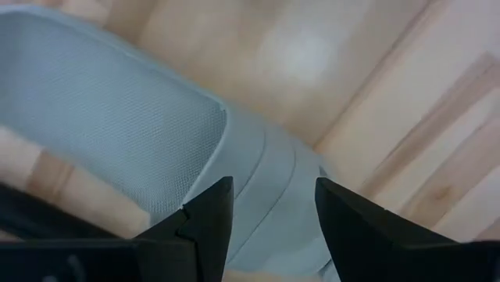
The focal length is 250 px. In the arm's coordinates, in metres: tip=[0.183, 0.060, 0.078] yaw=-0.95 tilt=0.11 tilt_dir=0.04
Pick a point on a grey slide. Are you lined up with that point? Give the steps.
Grey slide: pixel (149, 126)
Spot straight below the gripper: (267, 164)
Gap right in the picture ≈ -0.072 m
Gap up in the picture ≈ 0.017 m
Picture right, in the arm's axes = (cos(yaw), sin(yaw)) = (cos(-0.95), sin(-0.95)) = (0.582, -0.813)
Picture up, in the arm's axes = (-sin(yaw), cos(yaw)) = (0.813, 0.582)
Move = gap right × picture right + gap up × picture up = -0.072 × (0.582, -0.813) + 0.017 × (0.813, 0.582) = (-0.028, 0.068) m
New position = tip + move = (0.183, 0.060) + (-0.028, 0.068) = (0.155, 0.128) m
Length of the move = √((-0.028)² + 0.068²) = 0.074 m
Lined up (within 0.02 m)? 0.074 ≥ 0.02, so no
